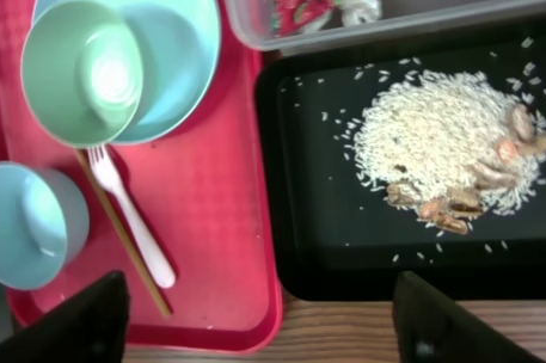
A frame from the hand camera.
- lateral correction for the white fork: left
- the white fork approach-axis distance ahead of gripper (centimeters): 25.1
